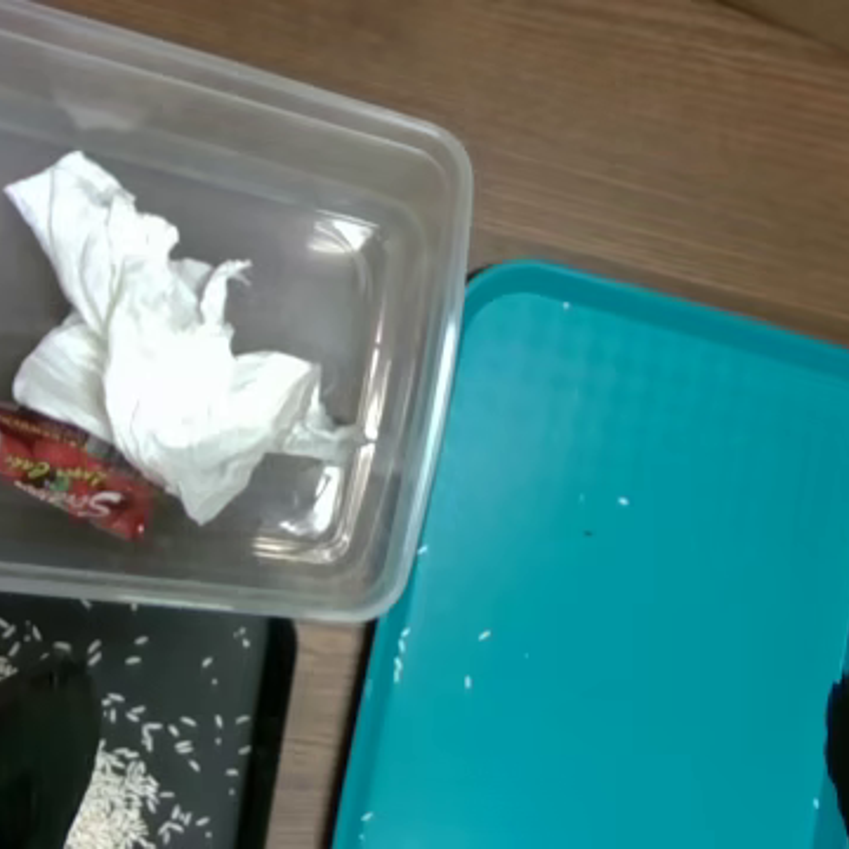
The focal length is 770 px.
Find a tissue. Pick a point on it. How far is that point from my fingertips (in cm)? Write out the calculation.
Where the fingertips would meet: pixel (461, 698), depth ≈ 9.5 cm
Tissue: pixel (137, 373), depth ≈ 30.2 cm
Ahead = object depth − fingertip depth = 30.2 − 9.5 = 20.7 cm
Right of the fingertips ≈ -13.0 cm
Down from the fingertips ≈ -5.5 cm
Distance = √(ahead² + right² + down²) = √(20.7² + (-13.0)² + (-5.5)²) = 25.1 cm
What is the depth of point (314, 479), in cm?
36.8
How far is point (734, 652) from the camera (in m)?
0.434
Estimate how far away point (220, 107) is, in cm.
30.3
